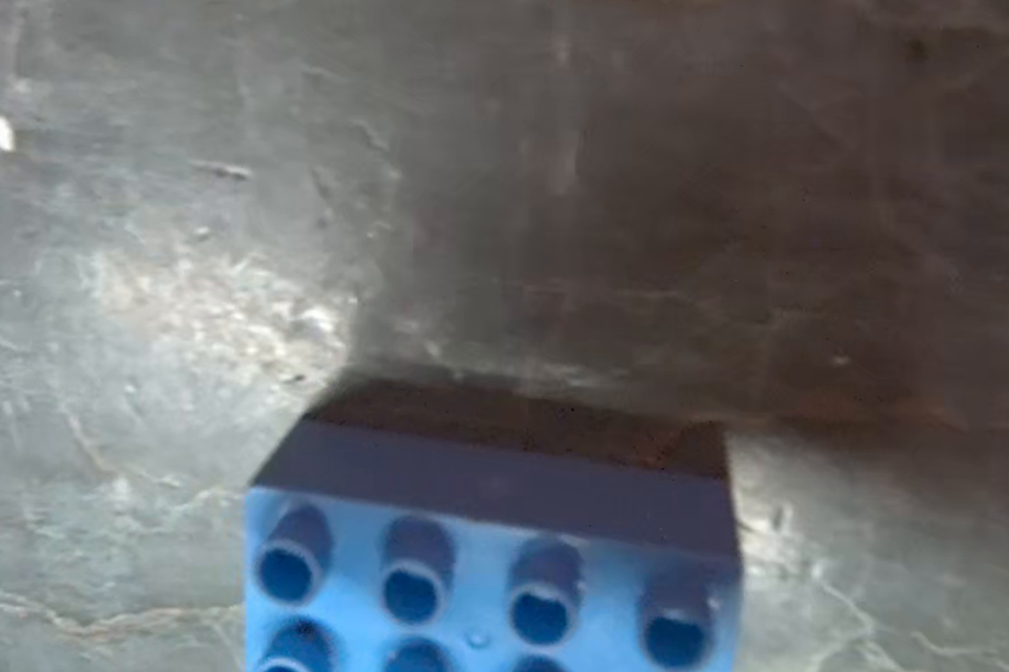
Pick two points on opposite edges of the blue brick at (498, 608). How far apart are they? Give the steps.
True span ≈ 6.2 cm
Opposite edges: (244, 573), (736, 642)
Span in pixels = √((736 − 244)² + (642 − 573)²) = 497 px
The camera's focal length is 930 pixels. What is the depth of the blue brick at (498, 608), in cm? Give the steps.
Distance from the camera = focal length × true span ÷ span in pixels = 930 × 6.2 ÷ 497 = 11.6 cm
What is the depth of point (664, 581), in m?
0.11
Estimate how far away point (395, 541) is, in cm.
11.8
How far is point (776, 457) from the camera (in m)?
0.13
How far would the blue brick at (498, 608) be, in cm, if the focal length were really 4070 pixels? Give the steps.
Distance from the camera = focal length × true span ÷ span in pixels = 4070 × 6.2 ÷ 497 = 50.8 cm
